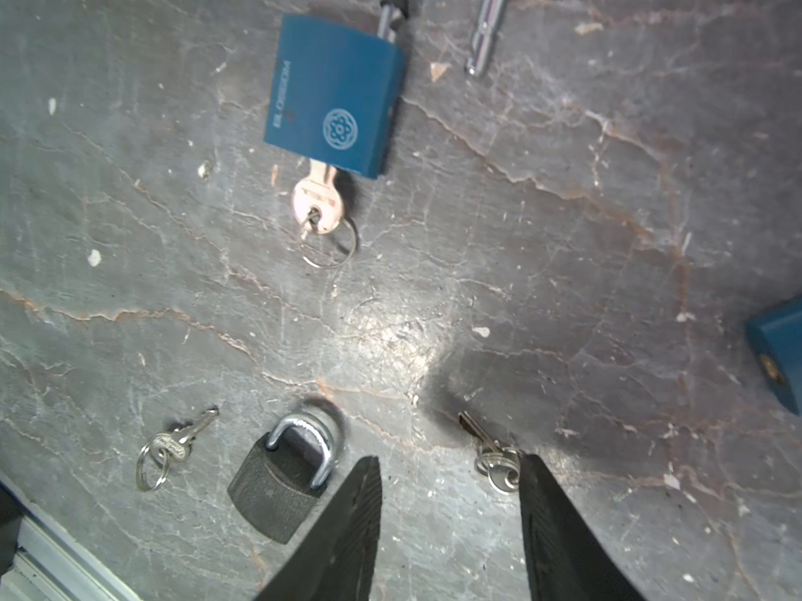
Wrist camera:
Rotate this image 180 degrees: would the blue padlock at pixel (340, 68) then appear lower than the key at pixel (316, 199)? Return JSON.
Answer: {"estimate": "yes"}
Was the camera aimed too far right to have the grey padlock at pixel (276, 488) centred? Return JSON.
Answer: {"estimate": "yes"}
If the grey padlock at pixel (276, 488) were shoved to the left across the picture, would it head toward the middle or the edge? Return JSON.
Answer: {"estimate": "the edge"}
Suppose the image is rotated 180 degrees. Which of the key at pixel (316, 199) or the blue padlock at pixel (340, 68) would end up nearer the bottom edge? Return JSON.
Answer: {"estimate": "the blue padlock"}
